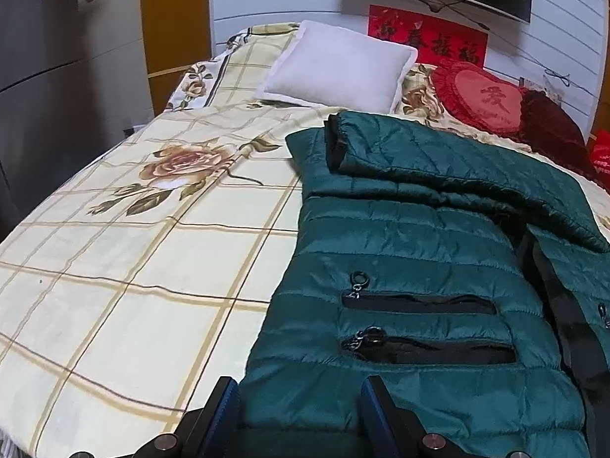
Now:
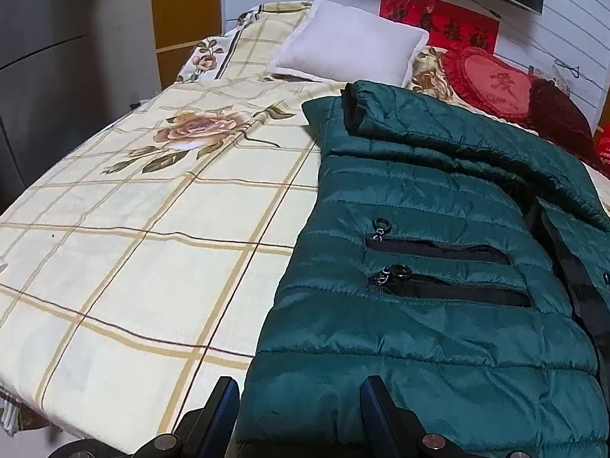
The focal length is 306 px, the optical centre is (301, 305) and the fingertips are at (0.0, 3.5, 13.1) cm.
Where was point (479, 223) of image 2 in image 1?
[464, 266]
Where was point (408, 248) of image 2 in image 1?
[386, 304]
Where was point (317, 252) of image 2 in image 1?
[290, 317]
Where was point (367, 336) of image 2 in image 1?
[334, 412]
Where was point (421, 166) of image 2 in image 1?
[406, 202]
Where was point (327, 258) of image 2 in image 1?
[299, 324]
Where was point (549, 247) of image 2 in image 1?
[539, 286]
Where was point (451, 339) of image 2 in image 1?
[423, 410]
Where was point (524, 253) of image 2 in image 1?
[512, 298]
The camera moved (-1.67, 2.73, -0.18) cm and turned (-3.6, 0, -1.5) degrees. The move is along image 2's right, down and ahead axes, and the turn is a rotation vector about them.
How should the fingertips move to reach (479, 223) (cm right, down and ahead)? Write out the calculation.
Same point in image 1: (464, 266)
Lens distortion: too large to triangulate
Estimated depth ≈ 21.4 cm
Right of the camera ≈ 14.6 cm
Down from the camera ≈ -6.7 cm
Offset = (right, down, depth) - fingertips = (14.6, -6.7, 21.4) - (0.0, 3.5, 13.1) = (14.6, -10.2, 8.3) cm
Is that point where the fingertips would close? no
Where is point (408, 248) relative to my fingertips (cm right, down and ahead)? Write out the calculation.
Same point in image 1: (386, 304)
Lens distortion: too large to triangulate
Estimated depth ≈ 19.4 cm
Right of the camera ≈ 7.2 cm
Down from the camera ≈ -3.8 cm
Offset = (right, down, depth) - fingertips = (7.2, -3.8, 19.4) - (0.0, 3.5, 13.1) = (7.2, -7.3, 6.3) cm
Is that point where the fingertips would close? no
